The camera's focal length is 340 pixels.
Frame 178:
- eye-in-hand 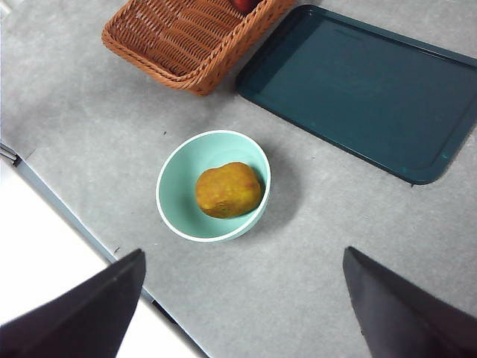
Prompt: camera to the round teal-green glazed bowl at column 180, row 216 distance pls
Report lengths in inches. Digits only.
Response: 14.0

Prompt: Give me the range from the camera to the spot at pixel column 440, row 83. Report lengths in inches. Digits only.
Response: 14.6

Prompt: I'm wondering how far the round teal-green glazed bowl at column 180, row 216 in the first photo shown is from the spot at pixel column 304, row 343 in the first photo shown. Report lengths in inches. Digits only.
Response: 6.8

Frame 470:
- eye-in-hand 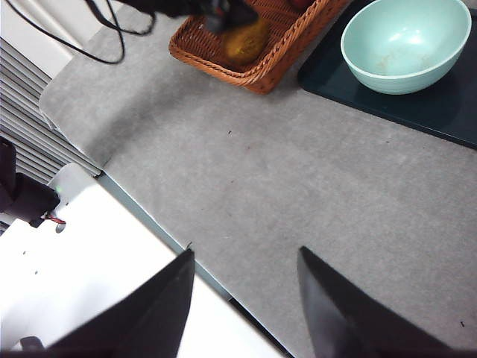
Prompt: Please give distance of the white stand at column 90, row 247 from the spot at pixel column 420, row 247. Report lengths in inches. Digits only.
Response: 15.7

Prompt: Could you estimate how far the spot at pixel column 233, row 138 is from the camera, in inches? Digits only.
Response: 17.5

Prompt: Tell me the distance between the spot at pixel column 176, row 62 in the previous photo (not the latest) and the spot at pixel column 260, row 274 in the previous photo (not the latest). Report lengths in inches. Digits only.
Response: 12.4

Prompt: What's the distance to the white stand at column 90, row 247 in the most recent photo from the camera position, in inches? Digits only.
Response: 18.0

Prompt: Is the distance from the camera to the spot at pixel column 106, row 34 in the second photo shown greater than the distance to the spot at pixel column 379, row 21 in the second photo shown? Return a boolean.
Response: true

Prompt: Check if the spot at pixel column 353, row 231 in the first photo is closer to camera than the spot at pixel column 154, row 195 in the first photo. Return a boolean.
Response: true

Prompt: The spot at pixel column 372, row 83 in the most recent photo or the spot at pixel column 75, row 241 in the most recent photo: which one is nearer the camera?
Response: spot at pixel column 372, row 83 in the most recent photo

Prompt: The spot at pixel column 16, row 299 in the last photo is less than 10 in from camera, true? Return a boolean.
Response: false

